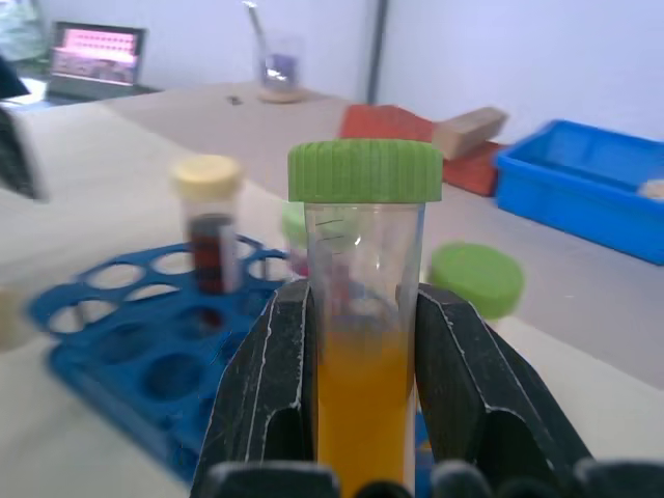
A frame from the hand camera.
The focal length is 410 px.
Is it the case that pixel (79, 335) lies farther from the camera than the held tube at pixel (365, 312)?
Yes.

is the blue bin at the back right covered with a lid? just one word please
no

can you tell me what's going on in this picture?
a gripper is holding a clear tube with a green cap and orange contents above a table, with a blue rack, other capped tubes, a blue bin and a laptop in the background.

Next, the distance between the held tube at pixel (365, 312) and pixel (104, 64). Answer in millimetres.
I'd say 1150 millimetres.

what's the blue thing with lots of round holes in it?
it's a rack for holding tubes.

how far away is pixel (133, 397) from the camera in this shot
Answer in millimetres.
Its depth is about 179 millimetres.

